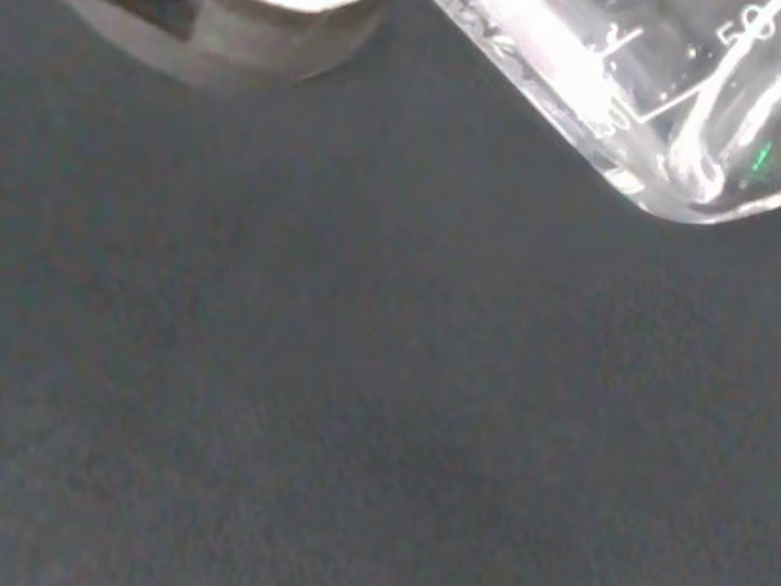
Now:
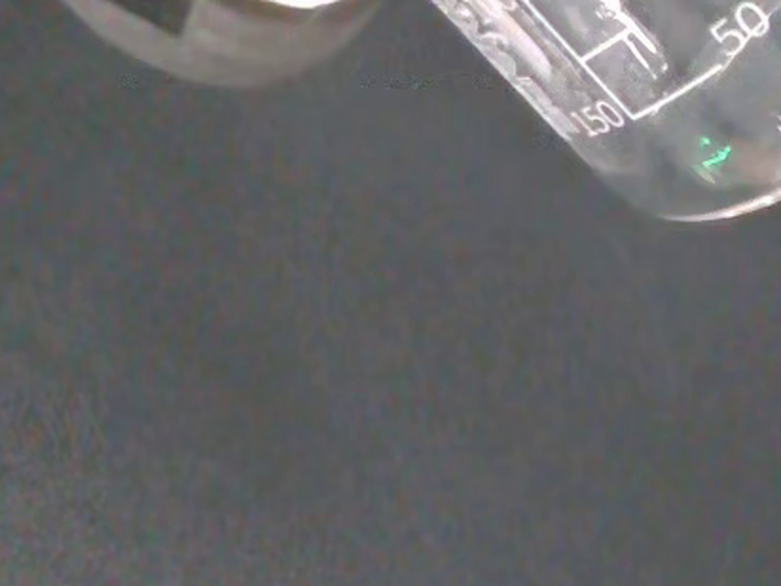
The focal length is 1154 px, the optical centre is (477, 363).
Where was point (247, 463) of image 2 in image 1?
[420, 564]
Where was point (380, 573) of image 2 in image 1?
out of view
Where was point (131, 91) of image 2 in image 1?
[265, 193]
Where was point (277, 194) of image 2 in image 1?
[421, 275]
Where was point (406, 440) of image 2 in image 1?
[596, 528]
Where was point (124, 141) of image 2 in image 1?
[262, 242]
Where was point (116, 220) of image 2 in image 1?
[261, 321]
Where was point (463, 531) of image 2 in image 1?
out of view
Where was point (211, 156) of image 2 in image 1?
[350, 246]
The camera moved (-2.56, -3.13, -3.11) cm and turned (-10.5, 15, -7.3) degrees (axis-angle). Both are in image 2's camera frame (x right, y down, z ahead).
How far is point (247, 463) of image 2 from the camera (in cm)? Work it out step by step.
Same point in image 1: (420, 564)
Lens distortion: small
Corrected for the turn = (420, 564) rotated by (10.5, -15, 7.3) degrees = (96, 326)
Parallax in x = 96 - 247 = -151 px
Pixels from centre = 96 - 477 = -381 px
Depth = (focal length * move right - pixels from centre * move ahead) / parallax = (1154 * (-2.56) - (-381) * (-3.11)) / (-151) = (-2954.24 - 1184.91) / (-151) = -4139.15 / (-151) = 27.4 cm
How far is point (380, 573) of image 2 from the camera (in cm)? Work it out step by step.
Same point in image 1: out of view, so can't triangulate
Estimated depth: about 28.9 cm
